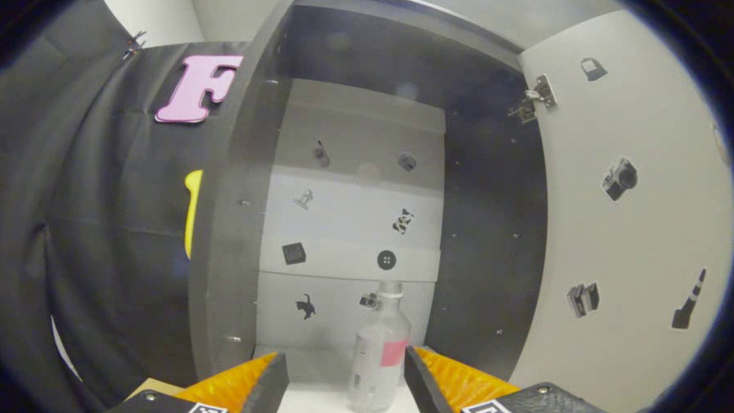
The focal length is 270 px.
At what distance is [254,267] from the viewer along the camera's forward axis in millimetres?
359

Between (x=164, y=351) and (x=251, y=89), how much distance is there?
0.768 meters

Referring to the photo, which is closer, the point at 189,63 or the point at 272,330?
the point at 272,330

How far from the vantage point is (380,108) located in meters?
0.556

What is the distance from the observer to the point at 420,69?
40.6 centimetres

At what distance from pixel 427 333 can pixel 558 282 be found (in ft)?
1.150

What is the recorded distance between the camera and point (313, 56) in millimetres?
391

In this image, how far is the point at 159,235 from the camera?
51.0 cm

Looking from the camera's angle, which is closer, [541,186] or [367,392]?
[367,392]

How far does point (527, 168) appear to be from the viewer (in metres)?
0.330

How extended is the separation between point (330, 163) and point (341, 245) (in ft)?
0.603

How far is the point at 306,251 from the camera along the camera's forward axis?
1.512ft

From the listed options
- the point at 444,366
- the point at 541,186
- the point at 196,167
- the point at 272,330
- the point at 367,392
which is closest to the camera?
the point at 444,366

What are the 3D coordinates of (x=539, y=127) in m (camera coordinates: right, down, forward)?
(0.250, -0.132, 0.301)

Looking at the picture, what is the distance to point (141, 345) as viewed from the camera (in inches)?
16.44

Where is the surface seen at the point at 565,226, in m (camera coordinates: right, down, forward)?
(0.240, 0.022, 0.248)

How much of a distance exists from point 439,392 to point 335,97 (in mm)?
585

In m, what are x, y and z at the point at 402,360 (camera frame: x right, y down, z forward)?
(0.044, 0.195, 0.245)

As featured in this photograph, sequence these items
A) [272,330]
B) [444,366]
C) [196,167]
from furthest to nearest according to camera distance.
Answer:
1. [196,167]
2. [272,330]
3. [444,366]

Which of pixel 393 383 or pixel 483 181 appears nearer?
pixel 393 383

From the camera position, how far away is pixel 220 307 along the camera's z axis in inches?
6.99

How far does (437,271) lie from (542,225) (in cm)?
28.4

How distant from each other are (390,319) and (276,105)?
360mm
